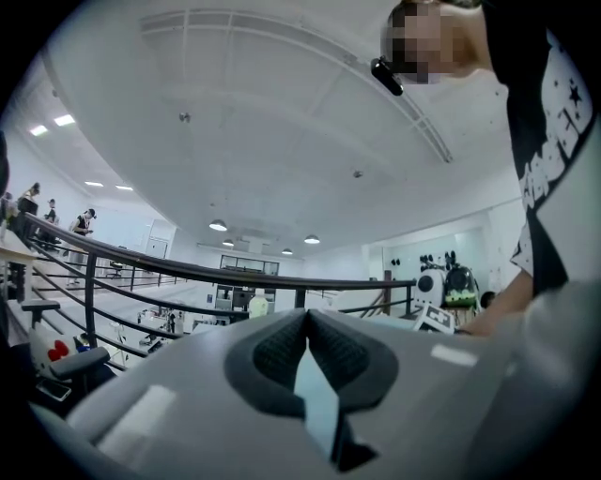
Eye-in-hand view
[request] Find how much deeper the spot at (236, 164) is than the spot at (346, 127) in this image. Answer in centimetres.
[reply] By about 101 centimeters.
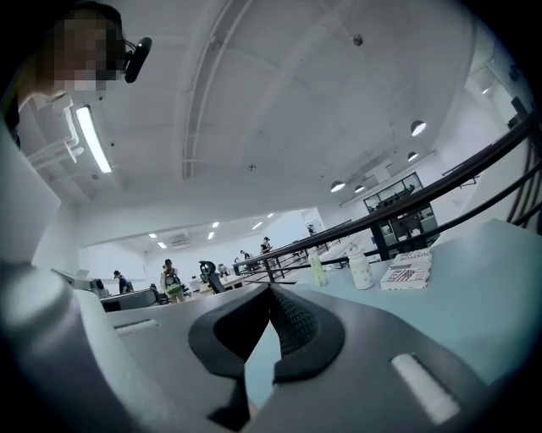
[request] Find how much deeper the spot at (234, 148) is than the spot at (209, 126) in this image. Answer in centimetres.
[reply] By about 79 centimeters.
